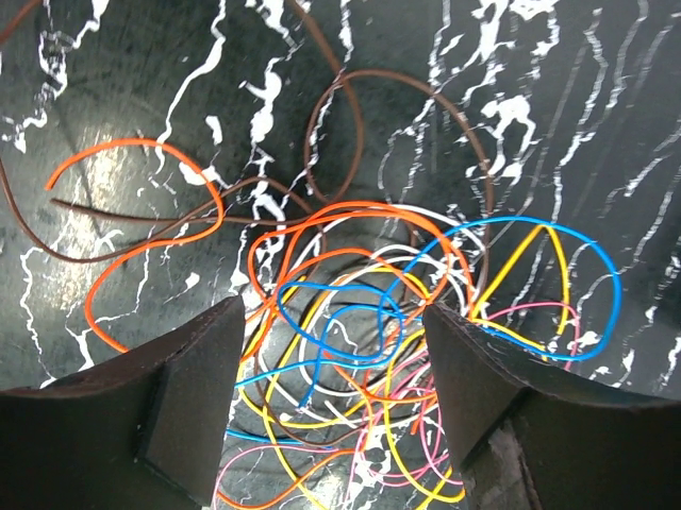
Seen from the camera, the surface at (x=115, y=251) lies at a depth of 178 mm.
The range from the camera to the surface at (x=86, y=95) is 160 mm.
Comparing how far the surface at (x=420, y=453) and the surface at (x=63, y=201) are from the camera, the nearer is the surface at (x=63, y=201).
